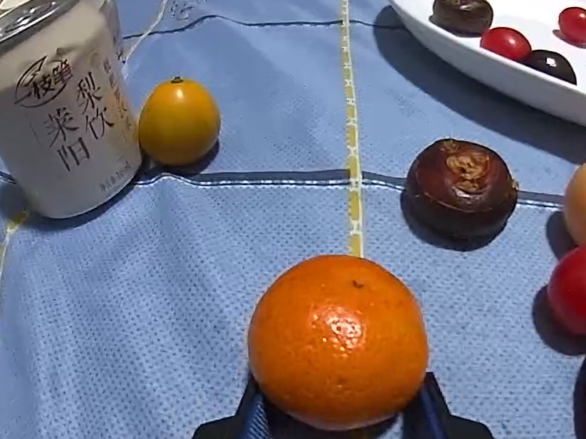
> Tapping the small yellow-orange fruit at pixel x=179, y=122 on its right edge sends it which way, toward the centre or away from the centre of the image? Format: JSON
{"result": "away from the centre"}
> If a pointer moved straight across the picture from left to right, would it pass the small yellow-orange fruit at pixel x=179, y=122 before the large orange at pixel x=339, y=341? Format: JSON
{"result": "yes"}
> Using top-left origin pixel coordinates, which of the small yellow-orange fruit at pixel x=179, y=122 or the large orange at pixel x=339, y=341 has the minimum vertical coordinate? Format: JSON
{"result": "the small yellow-orange fruit"}
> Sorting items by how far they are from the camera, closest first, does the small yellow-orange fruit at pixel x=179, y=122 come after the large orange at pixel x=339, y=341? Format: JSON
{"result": "yes"}
